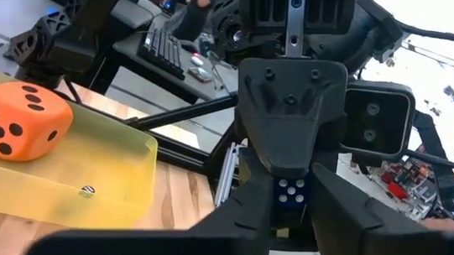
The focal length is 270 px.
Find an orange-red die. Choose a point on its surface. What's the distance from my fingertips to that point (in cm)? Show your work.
Where the fingertips would meet: pixel (292, 172), depth ≈ 11.0 cm
Orange-red die: pixel (33, 112), depth ≈ 34.6 cm
Ahead = object depth − fingertip depth = 34.6 − 11.0 = 23.6 cm
Right of the fingertips ≈ -31.0 cm
Down from the fingertips ≈ -3.5 cm
Total distance = √(ahead² + right² + down²) = √(23.6² + (-31.0)² + (-3.5)²) = 39.1 cm
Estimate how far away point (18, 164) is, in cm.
36.6
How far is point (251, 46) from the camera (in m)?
0.250
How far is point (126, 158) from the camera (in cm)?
49.7
